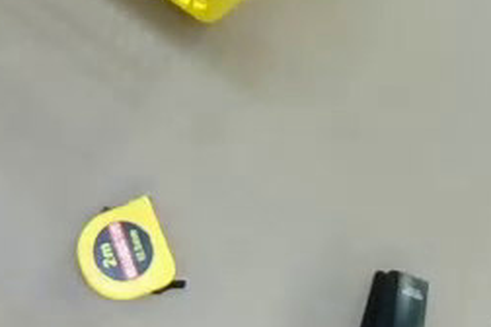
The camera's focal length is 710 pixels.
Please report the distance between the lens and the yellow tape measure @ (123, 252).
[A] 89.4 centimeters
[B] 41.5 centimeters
B
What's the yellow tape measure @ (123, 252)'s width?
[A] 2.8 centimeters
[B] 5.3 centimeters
B
